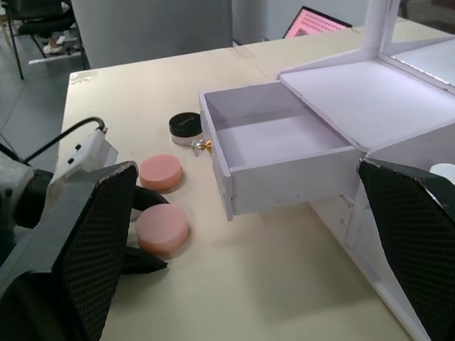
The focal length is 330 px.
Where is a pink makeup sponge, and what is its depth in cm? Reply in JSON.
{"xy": [163, 230], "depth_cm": 31.0}
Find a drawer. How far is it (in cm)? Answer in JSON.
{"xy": [295, 173], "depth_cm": 23.4}
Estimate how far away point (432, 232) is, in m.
0.07
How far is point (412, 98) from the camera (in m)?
0.28
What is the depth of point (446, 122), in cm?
22.7
